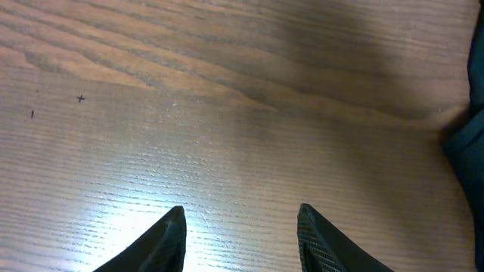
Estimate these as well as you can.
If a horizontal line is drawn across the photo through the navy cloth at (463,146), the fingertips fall below it.
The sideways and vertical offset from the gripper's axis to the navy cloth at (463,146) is 8 in right and 1 in down.
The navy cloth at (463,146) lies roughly 9 in from the fingertips.
